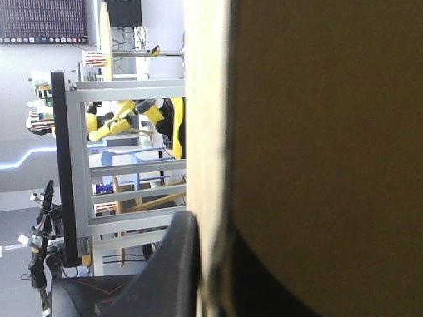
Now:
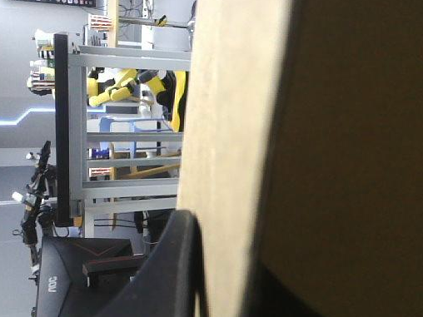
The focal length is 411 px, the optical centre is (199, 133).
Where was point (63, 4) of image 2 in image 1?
[57, 44]
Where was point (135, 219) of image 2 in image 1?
[144, 252]
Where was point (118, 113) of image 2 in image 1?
[119, 146]
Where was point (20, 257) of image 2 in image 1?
[30, 303]
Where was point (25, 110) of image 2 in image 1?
[26, 151]
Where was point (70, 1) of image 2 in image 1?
[63, 40]
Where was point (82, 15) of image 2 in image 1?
[76, 52]
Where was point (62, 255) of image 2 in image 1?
[73, 297]
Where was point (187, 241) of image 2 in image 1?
on the gripper
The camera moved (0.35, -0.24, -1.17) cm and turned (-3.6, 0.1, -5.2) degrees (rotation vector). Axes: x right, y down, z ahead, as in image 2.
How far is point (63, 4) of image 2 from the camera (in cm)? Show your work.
Same point in image 1: (57, 44)
Lens distortion: small
With the camera's turn undone = (57, 44) rotated by (3.6, -0.1, 5.2) degrees = (64, 4)
Shift in x = 64 - 63 = 1 px, too small to triangulate
Depth ≈ 485.7 cm
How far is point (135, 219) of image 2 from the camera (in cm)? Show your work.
Same point in image 1: (144, 252)
Lens distortion: small
With the camera's turn undone = (144, 252) rotated by (3.6, -0.1, 5.2) degrees = (135, 219)
Shift in x = 135 - 135 = 0 px, too small to triangulate
Depth ≈ 366.3 cm
